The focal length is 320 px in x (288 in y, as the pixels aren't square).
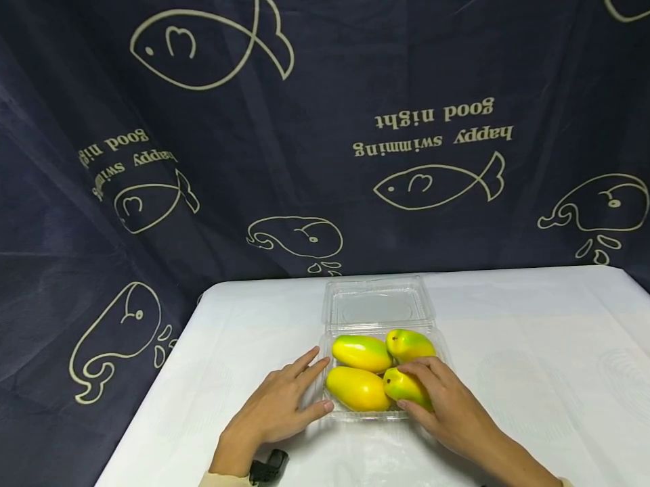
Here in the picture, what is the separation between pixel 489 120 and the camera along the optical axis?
1.597ft

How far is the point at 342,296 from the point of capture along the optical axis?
74.4 cm

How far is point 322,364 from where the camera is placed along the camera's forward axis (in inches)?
20.79

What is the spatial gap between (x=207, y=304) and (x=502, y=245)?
70.8 cm

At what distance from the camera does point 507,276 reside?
72.9cm

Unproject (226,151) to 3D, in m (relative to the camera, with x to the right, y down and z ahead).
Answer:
(-0.176, -0.183, 0.571)

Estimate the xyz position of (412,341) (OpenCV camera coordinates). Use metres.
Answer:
(0.144, 0.179, 0.513)

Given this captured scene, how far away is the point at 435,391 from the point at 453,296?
33.0cm

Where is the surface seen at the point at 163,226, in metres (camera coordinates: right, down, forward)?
(-0.373, -0.043, 0.742)

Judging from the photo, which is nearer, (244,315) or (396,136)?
(396,136)

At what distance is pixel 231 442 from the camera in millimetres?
418

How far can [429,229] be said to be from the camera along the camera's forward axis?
2.122ft

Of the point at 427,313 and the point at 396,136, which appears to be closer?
the point at 396,136

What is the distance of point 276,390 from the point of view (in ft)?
1.541

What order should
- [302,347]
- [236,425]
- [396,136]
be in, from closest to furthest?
[236,425] → [396,136] → [302,347]

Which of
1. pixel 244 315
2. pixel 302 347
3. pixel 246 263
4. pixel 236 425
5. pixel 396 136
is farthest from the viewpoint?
pixel 246 263

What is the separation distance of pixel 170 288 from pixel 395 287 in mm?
523

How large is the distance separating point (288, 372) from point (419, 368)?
0.683 feet

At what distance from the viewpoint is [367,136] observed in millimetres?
507

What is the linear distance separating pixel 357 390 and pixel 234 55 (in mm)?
577

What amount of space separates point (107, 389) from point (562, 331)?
815 millimetres

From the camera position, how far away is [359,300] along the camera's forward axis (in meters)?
0.726

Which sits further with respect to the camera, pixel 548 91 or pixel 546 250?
pixel 546 250
